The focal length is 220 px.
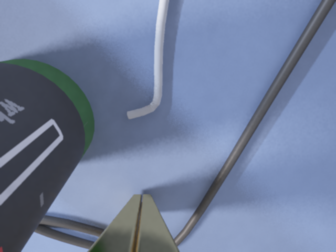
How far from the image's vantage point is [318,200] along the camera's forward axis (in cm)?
13.4

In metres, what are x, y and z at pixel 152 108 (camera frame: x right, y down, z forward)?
(-0.008, -0.008, 0.106)

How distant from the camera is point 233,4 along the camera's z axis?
0.304 feet

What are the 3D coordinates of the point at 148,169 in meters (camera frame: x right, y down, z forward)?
(-0.011, 0.024, 0.123)

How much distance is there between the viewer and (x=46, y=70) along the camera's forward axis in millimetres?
94

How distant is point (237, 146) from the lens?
11.4 centimetres

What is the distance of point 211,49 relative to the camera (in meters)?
0.10

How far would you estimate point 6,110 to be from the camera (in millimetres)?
60

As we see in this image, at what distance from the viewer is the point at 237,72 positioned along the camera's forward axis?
10.4 centimetres

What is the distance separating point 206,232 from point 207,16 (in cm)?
12.5

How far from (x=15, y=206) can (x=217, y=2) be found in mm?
99

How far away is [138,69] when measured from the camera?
4.03 inches

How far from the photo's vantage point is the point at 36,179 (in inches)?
2.38

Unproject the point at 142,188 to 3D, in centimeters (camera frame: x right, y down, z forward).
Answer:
(-1.5, 3.6, 12.8)
